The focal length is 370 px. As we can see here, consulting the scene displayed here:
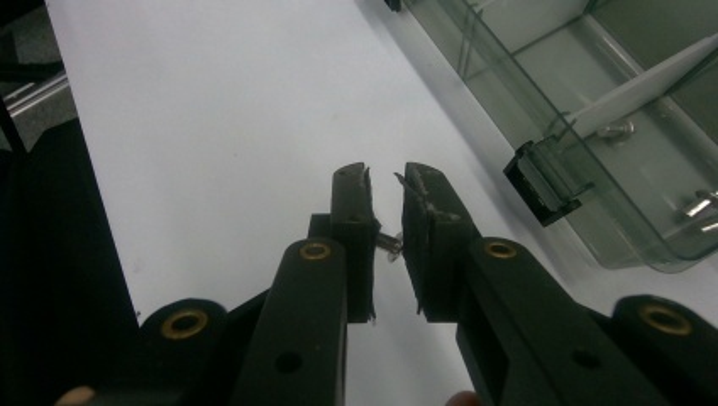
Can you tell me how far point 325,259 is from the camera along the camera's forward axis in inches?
2.86

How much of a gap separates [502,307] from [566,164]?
70mm

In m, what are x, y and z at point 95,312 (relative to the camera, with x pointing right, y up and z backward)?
(-0.187, -0.077, -0.260)

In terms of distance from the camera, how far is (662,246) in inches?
3.77

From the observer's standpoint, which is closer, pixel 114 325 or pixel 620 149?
pixel 620 149

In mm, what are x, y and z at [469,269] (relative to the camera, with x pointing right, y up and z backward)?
(22, -13, -73)

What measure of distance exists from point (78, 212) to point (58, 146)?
82mm

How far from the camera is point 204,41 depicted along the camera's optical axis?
190mm

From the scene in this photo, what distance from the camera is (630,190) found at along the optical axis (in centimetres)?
14.0

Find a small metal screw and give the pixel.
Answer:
[390,246]

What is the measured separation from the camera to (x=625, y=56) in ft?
0.502

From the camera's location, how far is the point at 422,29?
0.559 feet

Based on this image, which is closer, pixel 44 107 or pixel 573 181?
pixel 573 181

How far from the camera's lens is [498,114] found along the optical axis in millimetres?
141

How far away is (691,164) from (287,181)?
0.530 ft

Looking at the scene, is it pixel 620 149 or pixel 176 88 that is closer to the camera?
pixel 620 149

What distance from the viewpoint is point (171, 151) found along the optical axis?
0.178 m

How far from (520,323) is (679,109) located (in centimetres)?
14.6
